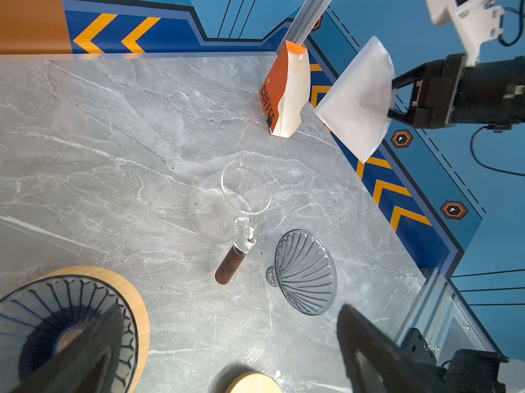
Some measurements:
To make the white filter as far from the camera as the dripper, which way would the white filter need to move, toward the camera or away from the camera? toward the camera
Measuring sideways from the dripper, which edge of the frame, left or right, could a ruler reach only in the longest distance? right
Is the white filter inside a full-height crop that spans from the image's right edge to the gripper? yes
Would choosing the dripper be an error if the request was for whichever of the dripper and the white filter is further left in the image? no
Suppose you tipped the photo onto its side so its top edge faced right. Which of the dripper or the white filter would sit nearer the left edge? the dripper
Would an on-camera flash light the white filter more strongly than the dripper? no
